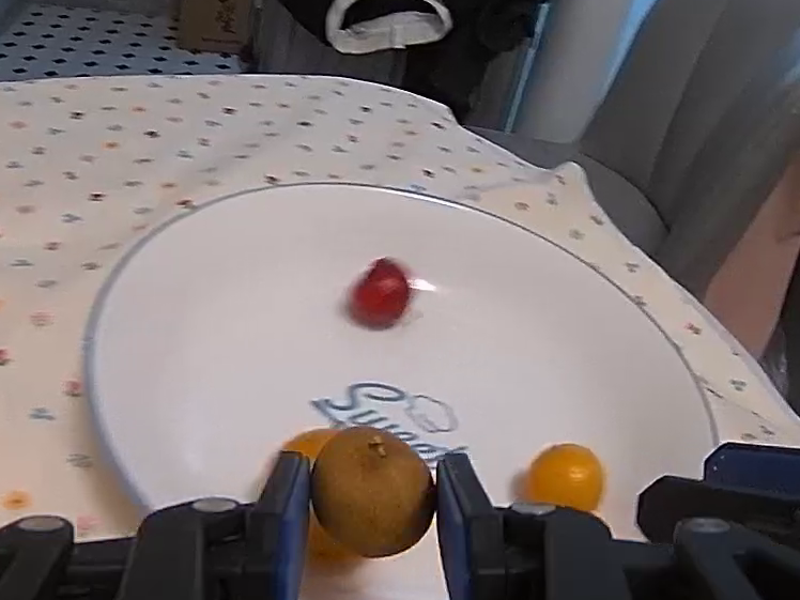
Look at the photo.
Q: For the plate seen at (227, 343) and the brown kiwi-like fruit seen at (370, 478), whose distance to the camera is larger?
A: the plate
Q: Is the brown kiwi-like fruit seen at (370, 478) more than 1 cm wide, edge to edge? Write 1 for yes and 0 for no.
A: 1
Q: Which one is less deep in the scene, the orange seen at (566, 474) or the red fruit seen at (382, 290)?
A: the orange
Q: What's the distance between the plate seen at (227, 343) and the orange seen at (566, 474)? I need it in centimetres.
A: about 12.5 cm
